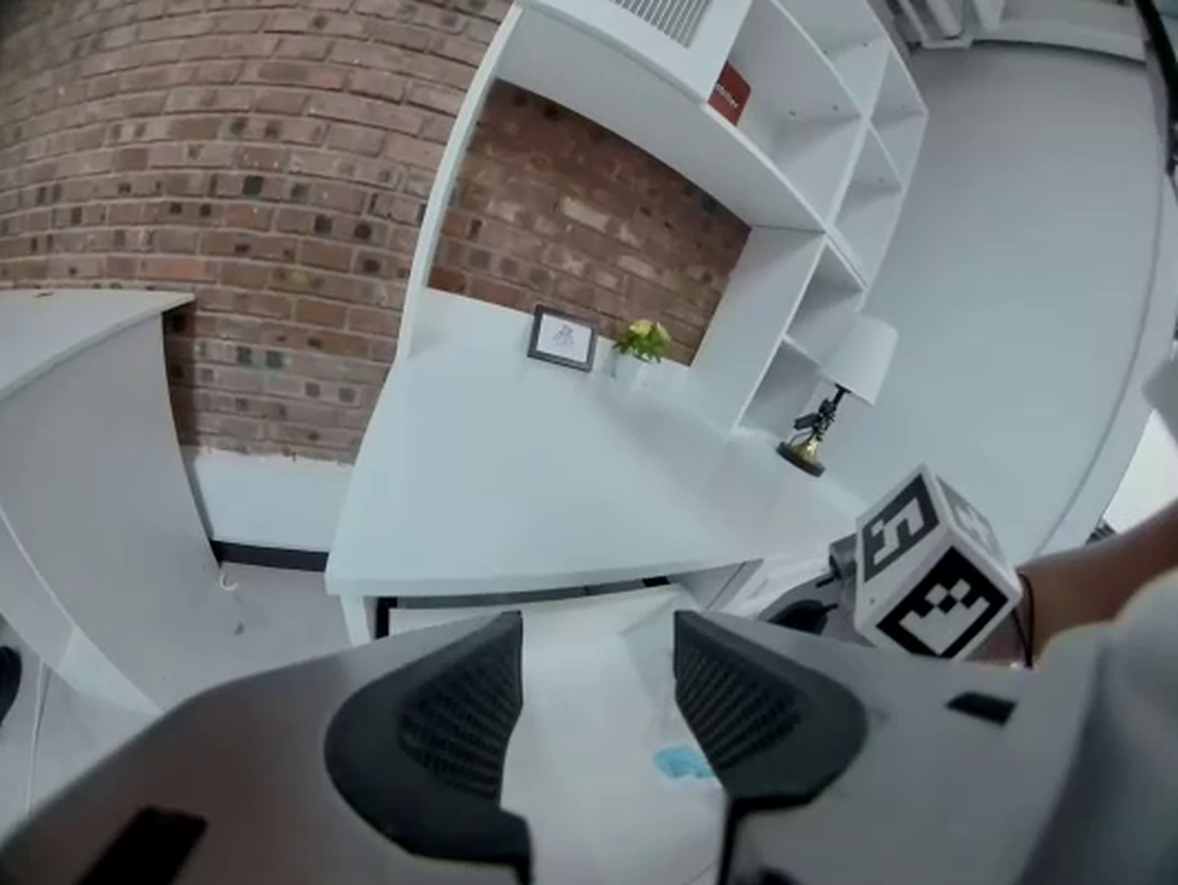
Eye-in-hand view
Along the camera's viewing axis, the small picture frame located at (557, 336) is 701 mm out.
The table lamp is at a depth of 613 mm.
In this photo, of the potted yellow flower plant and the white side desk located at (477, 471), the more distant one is the potted yellow flower plant.
